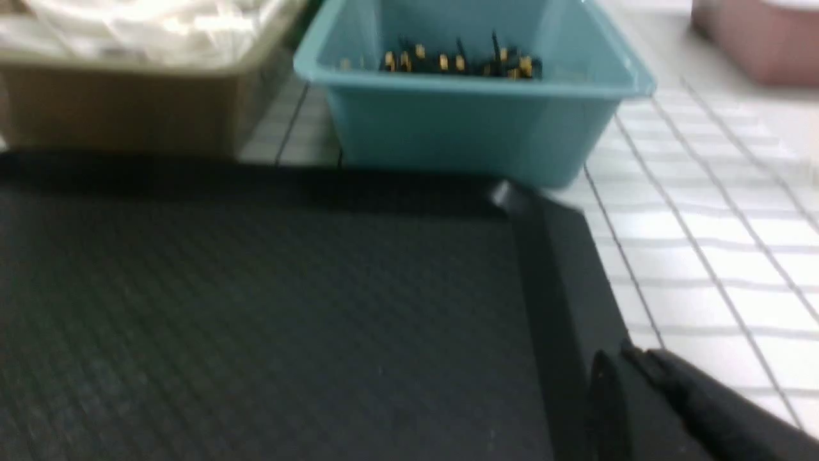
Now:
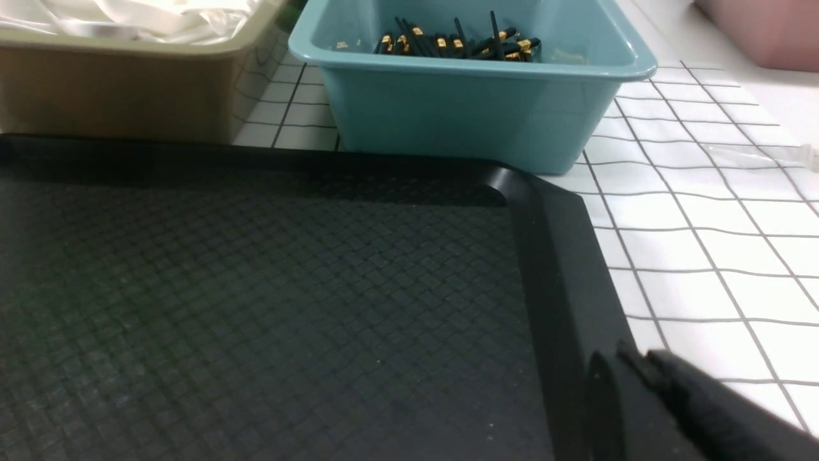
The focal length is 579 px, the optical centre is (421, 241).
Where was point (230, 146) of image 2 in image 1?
[234, 160]
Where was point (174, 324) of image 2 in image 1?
[176, 333]
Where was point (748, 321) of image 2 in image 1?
[751, 335]
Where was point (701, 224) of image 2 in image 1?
[702, 235]
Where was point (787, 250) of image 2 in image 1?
[787, 261]
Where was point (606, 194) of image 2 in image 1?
[607, 207]
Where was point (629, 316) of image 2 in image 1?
[631, 330]
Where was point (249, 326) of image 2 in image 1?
[251, 336]
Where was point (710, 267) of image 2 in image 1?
[711, 278]
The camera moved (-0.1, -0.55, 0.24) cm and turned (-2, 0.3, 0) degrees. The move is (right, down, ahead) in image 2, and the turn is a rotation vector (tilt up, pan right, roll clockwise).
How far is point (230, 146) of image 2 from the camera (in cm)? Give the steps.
In image 1: (234, 160)
Lens distortion: small
With the camera's turn undone = (234, 160) rotated by (2, -0.3, 0) degrees = (230, 139)
Shift in y = 139 − 146 = -7 px, too small to triangulate
Estimated depth ≈ 42.4 cm
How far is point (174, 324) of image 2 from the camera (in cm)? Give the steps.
In image 1: (176, 333)
Lens distortion: small
With the camera's turn undone = (176, 333) rotated by (2, -0.3, 0) degrees = (174, 313)
Shift in y = 313 − 324 = -11 px
Pixels from centre = 313 − 241 = 72 px
Depth = (focal length × move down − pixels from centre × move ahead) / shift = (579 × (-0.55) − 72 × 0.24) / (-11) = (-318.45 − 17.28) / (-11) = -335.73 / (-11) = 30.5 cm
